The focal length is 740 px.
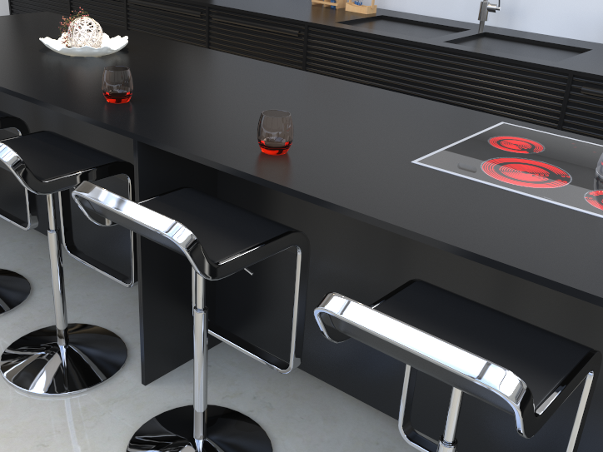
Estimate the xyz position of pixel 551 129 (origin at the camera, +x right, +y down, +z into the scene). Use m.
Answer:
(0.78, -0.30, 2.33)

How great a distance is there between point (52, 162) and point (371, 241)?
3.10 feet

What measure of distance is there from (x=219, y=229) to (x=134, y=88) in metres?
0.93

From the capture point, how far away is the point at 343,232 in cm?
210

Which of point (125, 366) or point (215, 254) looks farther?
point (125, 366)

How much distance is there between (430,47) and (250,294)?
1.76m

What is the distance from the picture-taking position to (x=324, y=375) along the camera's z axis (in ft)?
7.62

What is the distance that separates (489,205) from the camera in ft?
5.65

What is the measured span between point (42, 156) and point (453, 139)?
1.21 meters

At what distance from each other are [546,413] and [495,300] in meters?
0.65

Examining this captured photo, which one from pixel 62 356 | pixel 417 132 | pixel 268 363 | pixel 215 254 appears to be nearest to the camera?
pixel 215 254

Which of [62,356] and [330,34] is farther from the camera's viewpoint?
[330,34]

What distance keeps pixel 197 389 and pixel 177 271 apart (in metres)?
0.47

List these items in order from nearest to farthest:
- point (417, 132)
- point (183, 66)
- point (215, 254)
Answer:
point (215, 254)
point (417, 132)
point (183, 66)

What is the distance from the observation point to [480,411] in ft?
6.51

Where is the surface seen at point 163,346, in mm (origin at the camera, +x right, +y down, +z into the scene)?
(-453, 397, 2408)

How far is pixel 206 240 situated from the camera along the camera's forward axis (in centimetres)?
172

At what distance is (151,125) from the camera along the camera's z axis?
2.13m

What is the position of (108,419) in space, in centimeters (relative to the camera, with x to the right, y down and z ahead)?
(-59, 59, 223)

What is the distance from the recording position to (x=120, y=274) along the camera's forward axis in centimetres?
246

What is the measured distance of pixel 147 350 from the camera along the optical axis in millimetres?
2348

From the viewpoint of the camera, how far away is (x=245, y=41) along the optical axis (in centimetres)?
431

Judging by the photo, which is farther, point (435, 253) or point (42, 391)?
point (42, 391)
